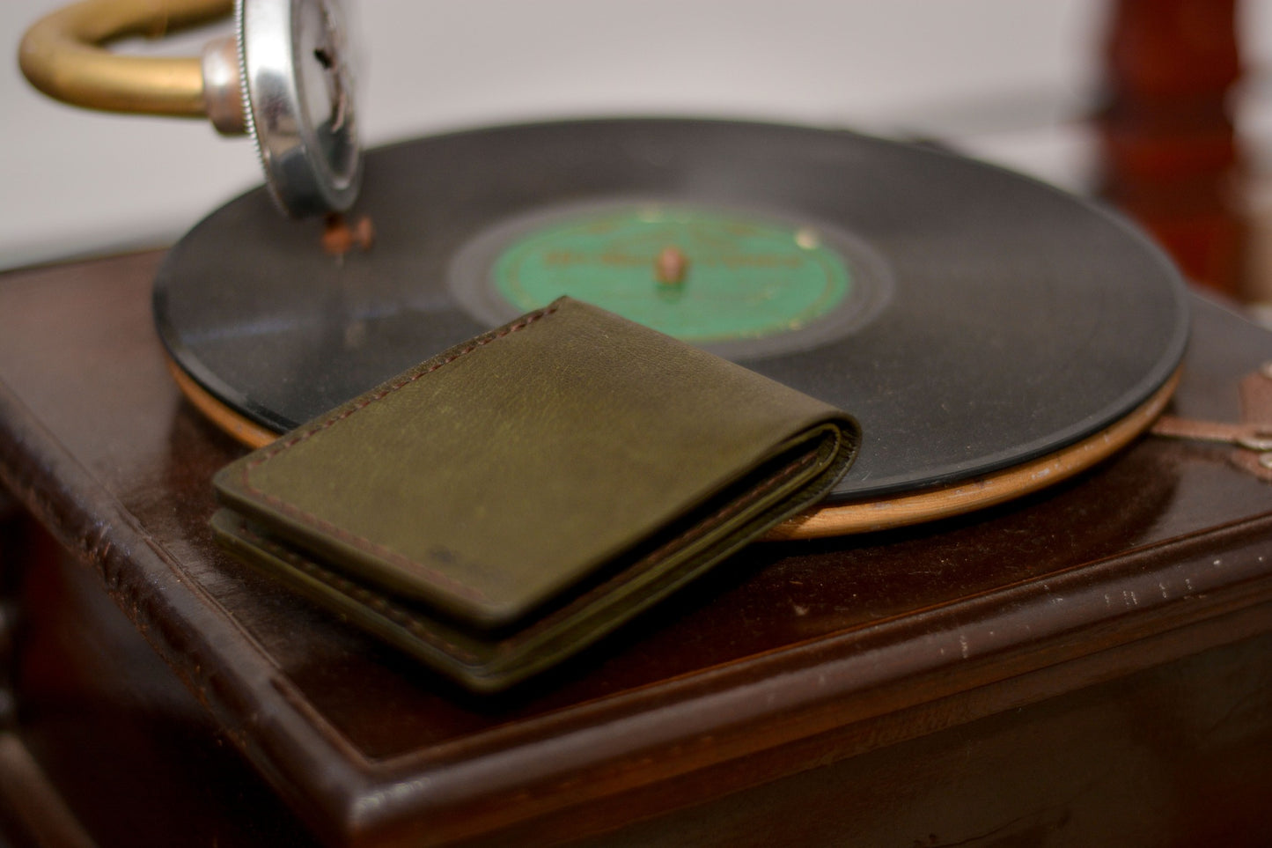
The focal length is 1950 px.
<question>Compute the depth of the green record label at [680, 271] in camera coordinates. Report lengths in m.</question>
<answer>0.508</answer>
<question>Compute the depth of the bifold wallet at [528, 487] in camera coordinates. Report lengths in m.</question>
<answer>0.360</answer>
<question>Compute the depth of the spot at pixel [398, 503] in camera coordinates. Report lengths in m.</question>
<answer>0.358</answer>
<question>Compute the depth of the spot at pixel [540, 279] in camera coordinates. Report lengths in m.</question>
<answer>0.510</answer>
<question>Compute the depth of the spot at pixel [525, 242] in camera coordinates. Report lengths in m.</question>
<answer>0.531</answer>
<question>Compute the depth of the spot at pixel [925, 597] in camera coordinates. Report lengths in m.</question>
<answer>0.392</answer>
